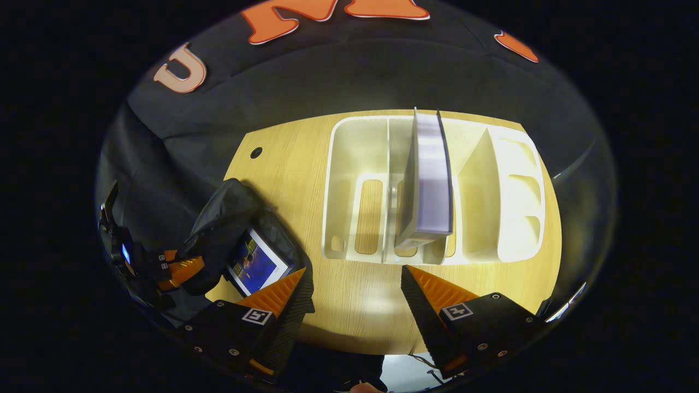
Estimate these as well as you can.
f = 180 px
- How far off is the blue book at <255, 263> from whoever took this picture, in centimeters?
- The camera sees the blue book at <255, 263> at a depth of 33.6 centimeters.
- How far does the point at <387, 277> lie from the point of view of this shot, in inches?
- Measured from the camera, the point at <387, 277> is 12.1 inches away.
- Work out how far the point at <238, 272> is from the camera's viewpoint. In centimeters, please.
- Looking through the camera, the point at <238, 272> is about 34.1 centimeters away.
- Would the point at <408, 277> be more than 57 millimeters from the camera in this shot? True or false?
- true
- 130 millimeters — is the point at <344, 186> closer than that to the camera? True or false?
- false
